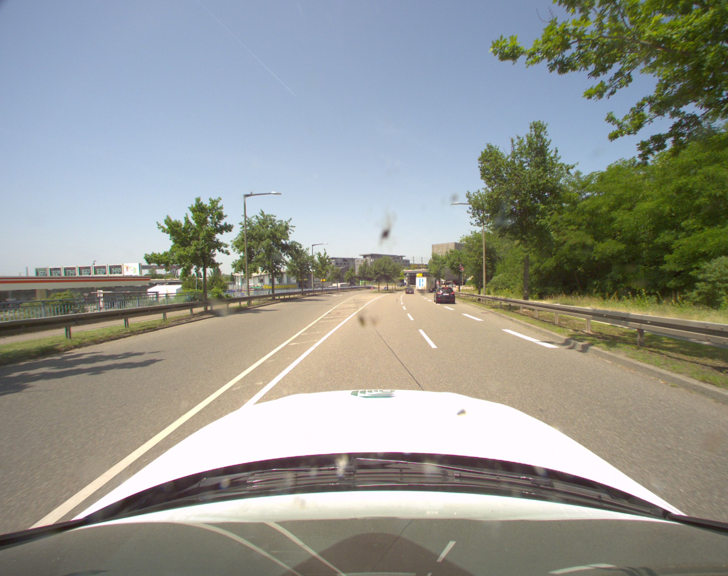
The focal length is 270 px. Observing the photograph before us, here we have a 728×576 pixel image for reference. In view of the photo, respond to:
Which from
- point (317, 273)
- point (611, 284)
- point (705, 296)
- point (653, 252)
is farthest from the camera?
point (317, 273)

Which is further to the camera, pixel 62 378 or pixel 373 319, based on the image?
pixel 373 319

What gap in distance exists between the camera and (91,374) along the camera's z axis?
4995 mm

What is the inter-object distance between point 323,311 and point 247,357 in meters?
11.8

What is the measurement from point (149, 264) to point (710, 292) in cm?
2491

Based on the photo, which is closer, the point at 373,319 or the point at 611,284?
the point at 373,319

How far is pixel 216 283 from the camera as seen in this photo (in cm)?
5526

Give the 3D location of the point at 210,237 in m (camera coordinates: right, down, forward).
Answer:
(-9.69, -2.92, 16.66)

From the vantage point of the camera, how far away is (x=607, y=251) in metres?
16.6

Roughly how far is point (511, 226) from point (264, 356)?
13847mm

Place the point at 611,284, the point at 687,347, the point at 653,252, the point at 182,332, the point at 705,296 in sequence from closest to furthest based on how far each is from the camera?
the point at 687,347
the point at 182,332
the point at 705,296
the point at 653,252
the point at 611,284

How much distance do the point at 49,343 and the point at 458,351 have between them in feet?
34.9

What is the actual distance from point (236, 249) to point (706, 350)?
32705 mm

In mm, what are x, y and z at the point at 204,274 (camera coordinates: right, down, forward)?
(-9446, -664, 15640)

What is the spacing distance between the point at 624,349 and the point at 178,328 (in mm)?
13505

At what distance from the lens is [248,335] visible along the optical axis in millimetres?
8882

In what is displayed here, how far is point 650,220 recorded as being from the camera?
49.7 ft

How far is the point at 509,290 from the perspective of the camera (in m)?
30.2

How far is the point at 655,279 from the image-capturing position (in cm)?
1636

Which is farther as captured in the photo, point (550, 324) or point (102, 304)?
point (102, 304)

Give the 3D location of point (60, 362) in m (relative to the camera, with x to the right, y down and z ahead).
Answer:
(-6.50, 1.59, 5.74)

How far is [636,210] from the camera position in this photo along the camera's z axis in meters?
15.3

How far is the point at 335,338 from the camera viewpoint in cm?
823
